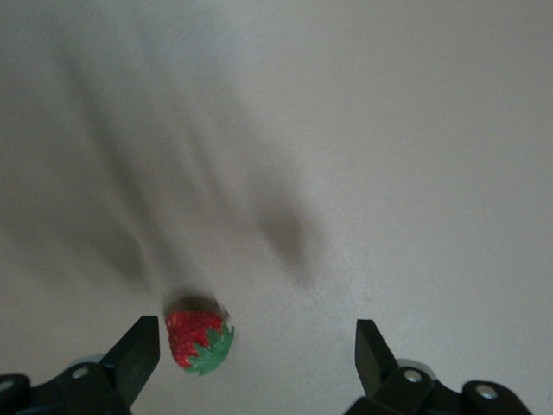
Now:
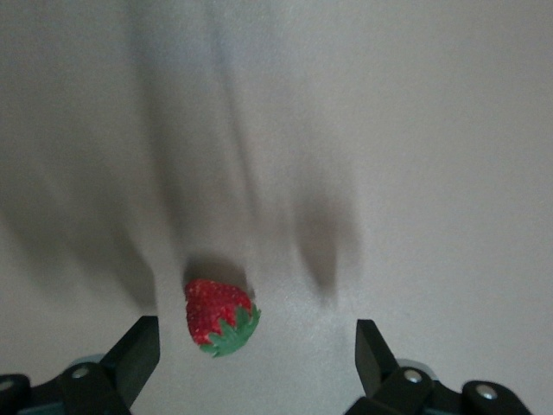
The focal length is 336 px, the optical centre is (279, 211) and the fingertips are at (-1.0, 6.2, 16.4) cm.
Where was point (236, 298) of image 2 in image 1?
[206, 322]
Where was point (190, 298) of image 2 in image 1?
[169, 330]
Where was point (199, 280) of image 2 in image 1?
[175, 313]
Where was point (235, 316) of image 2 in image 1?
[207, 338]
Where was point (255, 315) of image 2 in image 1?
[226, 332]
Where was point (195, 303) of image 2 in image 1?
[173, 334]
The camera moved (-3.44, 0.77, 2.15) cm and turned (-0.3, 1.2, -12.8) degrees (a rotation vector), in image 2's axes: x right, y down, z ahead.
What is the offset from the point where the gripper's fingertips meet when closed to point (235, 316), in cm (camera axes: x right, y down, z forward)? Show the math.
Match in image 1: (207, 338)
Lens distortion: small
Corrected for the turn = (207, 338) rotated by (0.3, -1.2, 12.8) degrees = (173, 317)
Parallax in x = 173 - 235 = -62 px
Pixels from centre = 173 - 279 = -106 px
Depth = (focal length * move right - pixels from centre * move ahead) / parallax = (336 * (-3.44) - (-106) * 2.15) / (-62) = (-1155.84 - (-227.9)) / (-62) = -927.94 / (-62) = 15.0 cm
Right of the camera = (x - centre x) * depth / focal length = (235 - 279) * 15.0 / 336 = -2.0 cm
Down from the camera = (y - centre y) * depth / focal length = (316 - 211) * 15.0 / 336 = 4.7 cm
From the fingertips = (right, down, depth) - fingertips = (-2.0, 4.7, 15.0) - (-1.0, 6.2, 16.4) = (-1.0, -1.5, -1.4) cm
Between the fingers? maybe
